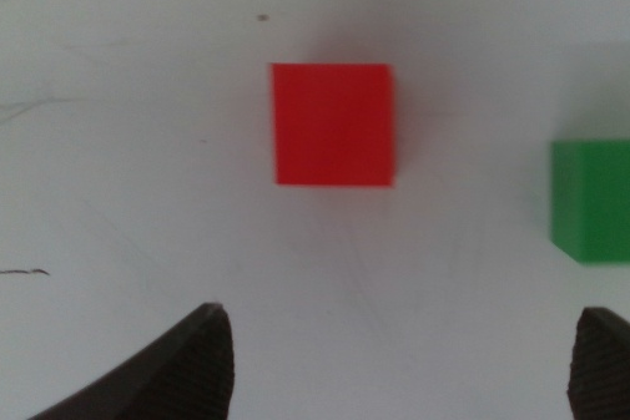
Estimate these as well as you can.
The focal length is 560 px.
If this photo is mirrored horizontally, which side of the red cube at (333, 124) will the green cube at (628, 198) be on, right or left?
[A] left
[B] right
A
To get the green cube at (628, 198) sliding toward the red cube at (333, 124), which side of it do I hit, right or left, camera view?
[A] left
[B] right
B
